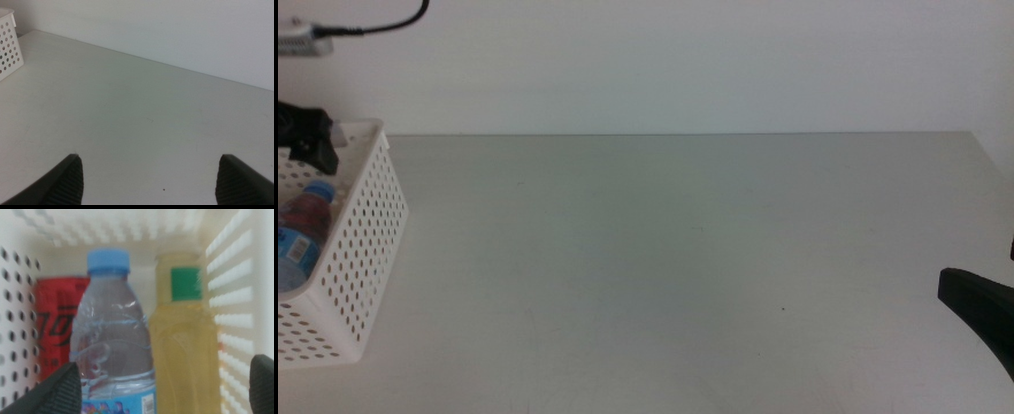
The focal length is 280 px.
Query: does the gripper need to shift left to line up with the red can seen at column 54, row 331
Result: yep
